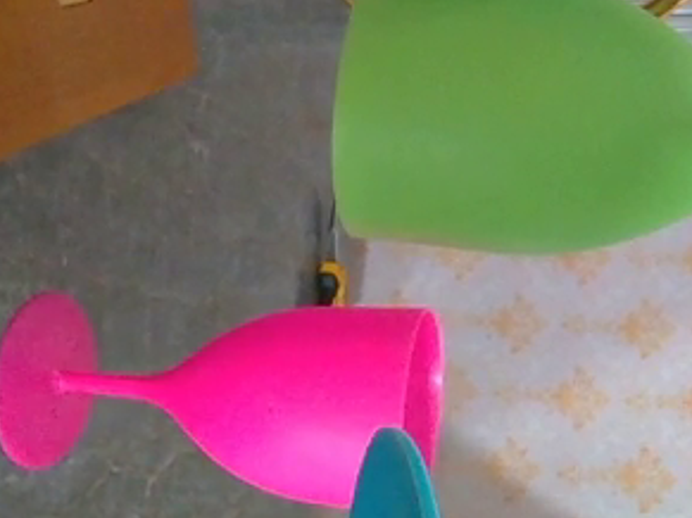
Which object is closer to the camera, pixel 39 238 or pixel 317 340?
pixel 317 340

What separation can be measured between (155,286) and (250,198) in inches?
5.88

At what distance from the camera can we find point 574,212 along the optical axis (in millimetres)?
238

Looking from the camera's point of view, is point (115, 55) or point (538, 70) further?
point (115, 55)

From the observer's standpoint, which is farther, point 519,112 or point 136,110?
point 136,110

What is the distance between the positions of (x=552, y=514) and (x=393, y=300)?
0.263 meters

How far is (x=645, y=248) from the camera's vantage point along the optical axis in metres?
0.910

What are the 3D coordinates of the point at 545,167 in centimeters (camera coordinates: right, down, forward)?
(5.1, -2.3, 23.2)

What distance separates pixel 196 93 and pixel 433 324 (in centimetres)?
24.2

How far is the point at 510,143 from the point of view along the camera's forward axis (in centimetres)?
23.1

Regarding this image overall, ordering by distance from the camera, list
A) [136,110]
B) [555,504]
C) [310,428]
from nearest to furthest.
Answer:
[310,428], [136,110], [555,504]

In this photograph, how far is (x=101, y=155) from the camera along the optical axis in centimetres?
45.8

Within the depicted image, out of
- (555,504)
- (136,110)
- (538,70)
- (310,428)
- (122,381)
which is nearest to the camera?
(538,70)

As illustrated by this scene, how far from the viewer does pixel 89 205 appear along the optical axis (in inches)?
17.72

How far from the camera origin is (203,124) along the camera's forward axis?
1.864 feet

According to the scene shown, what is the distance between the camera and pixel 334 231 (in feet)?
2.732

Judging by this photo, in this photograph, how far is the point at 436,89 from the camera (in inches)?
9.09

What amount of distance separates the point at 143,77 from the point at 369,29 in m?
0.243

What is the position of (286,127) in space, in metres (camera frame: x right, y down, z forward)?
(-0.043, -0.099, 0.711)

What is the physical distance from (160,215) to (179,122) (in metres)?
0.057

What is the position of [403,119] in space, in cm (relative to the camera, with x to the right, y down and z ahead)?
(1.5, -3.5, 23.3)

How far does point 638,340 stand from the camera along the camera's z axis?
0.880 metres

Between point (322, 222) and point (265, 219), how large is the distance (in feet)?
0.451
